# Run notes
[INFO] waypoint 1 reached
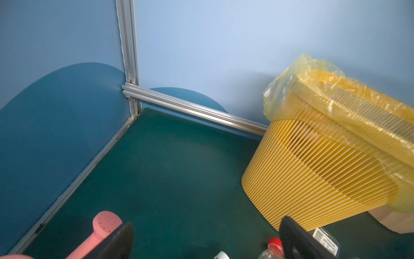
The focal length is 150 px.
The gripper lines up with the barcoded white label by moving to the right.
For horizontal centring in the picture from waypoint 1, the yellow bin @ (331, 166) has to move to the left.
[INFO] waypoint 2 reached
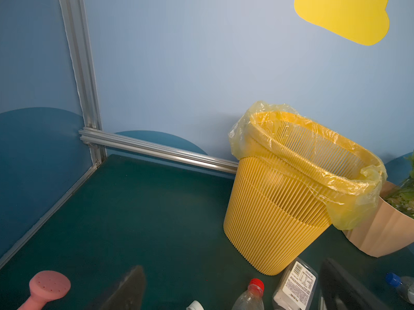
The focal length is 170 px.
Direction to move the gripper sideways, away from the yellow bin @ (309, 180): left.
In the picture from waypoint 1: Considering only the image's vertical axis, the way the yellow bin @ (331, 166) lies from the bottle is up.
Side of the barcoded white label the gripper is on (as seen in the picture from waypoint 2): left
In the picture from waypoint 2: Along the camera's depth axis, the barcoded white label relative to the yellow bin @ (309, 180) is farther.
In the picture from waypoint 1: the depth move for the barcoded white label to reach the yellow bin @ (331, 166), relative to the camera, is closer
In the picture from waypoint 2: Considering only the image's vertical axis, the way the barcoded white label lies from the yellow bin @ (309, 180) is down.
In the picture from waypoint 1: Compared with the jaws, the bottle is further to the right in the image.
